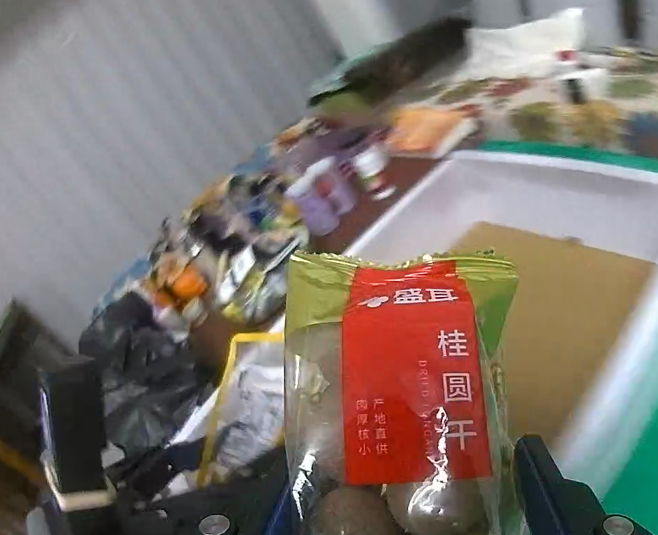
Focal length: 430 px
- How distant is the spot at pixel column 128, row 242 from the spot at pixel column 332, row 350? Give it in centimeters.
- 292.8 centimeters
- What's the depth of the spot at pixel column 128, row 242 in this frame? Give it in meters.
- 2.689 meters
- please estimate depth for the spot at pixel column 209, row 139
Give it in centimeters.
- 277.7 centimeters
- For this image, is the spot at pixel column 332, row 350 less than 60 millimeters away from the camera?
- No
